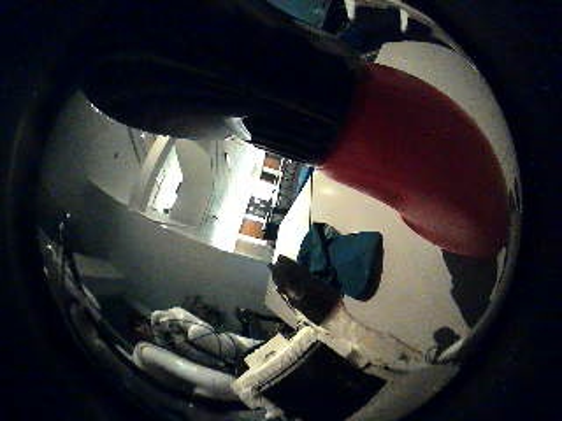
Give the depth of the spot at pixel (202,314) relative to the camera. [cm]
165.6 centimeters
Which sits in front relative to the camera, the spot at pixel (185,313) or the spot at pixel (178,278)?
The spot at pixel (185,313)
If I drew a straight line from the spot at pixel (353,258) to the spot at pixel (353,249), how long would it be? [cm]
2.0 centimeters
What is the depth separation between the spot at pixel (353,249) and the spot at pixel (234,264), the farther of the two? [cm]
180.2 centimeters
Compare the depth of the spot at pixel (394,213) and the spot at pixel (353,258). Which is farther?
The spot at pixel (353,258)
